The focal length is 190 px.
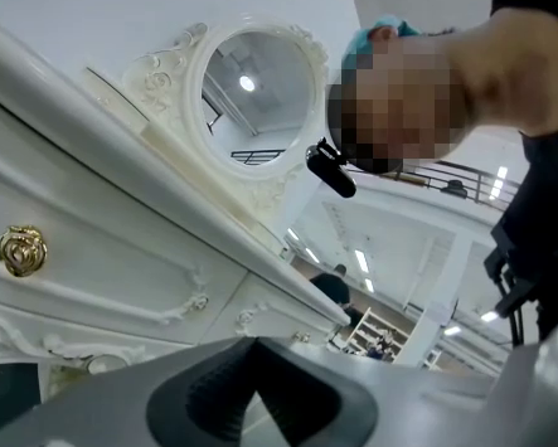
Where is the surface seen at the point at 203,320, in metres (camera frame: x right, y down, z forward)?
(-0.086, 0.112, 0.190)

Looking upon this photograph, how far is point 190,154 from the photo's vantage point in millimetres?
385

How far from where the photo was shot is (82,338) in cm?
9.0

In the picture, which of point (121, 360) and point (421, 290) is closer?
point (121, 360)

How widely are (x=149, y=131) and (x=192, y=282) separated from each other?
1.094 ft

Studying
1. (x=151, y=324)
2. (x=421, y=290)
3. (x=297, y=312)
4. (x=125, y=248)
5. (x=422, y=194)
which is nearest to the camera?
(x=125, y=248)

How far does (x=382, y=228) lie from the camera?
3166 millimetres

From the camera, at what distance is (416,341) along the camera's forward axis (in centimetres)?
154.8

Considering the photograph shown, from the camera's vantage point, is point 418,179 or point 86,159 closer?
point 86,159

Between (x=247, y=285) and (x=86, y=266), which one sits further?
(x=247, y=285)

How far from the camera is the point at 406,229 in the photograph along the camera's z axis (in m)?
2.691

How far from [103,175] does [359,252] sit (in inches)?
186.00

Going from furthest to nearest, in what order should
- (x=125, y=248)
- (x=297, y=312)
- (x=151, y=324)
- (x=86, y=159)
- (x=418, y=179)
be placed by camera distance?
1. (x=418, y=179)
2. (x=297, y=312)
3. (x=151, y=324)
4. (x=125, y=248)
5. (x=86, y=159)

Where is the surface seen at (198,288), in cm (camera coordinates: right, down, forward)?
(-8.0, 6.6, 17.3)

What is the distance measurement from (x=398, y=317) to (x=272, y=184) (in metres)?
5.946

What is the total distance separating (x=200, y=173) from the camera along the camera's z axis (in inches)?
16.59

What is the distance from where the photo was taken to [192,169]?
406 millimetres

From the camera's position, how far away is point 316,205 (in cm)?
389.8

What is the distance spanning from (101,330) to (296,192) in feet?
2.526

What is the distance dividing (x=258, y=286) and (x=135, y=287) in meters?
0.149

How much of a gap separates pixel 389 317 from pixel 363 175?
4.326 metres

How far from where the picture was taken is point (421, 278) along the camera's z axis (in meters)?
3.362

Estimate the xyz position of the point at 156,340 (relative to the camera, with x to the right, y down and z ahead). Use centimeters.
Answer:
(-12.5, 12.2, 15.0)
